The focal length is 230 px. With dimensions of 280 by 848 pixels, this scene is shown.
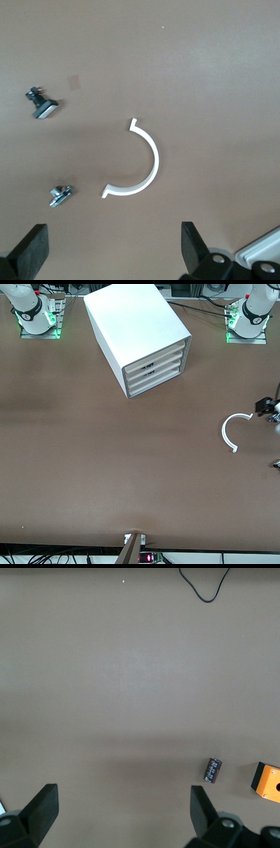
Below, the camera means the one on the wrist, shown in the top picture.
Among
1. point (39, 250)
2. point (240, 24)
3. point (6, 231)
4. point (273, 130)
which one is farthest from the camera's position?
point (6, 231)

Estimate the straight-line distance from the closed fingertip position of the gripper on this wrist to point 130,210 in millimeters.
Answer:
394

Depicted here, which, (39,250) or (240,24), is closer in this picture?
(39,250)

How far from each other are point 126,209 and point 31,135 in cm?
28.2

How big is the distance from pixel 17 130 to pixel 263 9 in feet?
1.896

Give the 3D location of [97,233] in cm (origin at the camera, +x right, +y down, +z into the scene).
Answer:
(-10.7, 23.1, 55.3)

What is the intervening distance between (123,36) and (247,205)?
47.7cm

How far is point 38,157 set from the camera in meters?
0.512

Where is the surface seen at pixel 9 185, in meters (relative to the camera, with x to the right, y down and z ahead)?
(-0.314, 0.110, 0.524)

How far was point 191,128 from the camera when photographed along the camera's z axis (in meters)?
0.506

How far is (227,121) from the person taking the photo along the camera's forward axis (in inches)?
19.86

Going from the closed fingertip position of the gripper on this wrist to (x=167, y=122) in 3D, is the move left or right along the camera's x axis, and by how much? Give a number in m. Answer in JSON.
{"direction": "right", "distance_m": 0.077}

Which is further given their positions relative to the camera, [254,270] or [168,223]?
[168,223]

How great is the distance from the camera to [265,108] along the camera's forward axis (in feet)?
1.641

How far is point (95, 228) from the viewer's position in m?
0.551

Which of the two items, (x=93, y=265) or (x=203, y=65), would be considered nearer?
(x=203, y=65)

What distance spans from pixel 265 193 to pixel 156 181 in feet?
0.845

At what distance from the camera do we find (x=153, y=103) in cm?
49.4

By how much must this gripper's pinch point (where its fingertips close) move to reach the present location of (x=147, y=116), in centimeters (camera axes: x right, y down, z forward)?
(3.3, -11.6, 33.6)

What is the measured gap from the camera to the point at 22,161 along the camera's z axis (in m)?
0.513

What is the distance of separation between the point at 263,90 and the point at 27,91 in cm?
50.9

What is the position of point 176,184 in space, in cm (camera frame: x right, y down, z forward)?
(8.5, 10.3, 53.2)

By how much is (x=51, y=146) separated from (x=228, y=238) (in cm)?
48.3

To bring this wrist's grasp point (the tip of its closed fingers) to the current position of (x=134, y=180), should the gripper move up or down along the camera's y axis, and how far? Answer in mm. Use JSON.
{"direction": "down", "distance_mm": 31}

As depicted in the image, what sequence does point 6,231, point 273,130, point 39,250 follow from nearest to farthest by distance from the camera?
point 39,250, point 273,130, point 6,231

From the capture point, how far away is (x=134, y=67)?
0.478m

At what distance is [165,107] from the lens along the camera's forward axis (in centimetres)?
49.6
